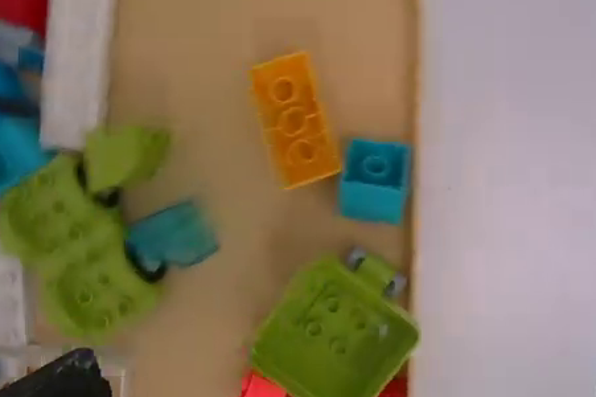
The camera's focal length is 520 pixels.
In order to be centred horizontally, the white block located at (74, 53) would have to be shifted to the right.
Gripper direction (vertical, image) to get away from the white block located at (74, 53): down.
Best lateral move for the gripper to clear the orange block located at (296, 121): right.
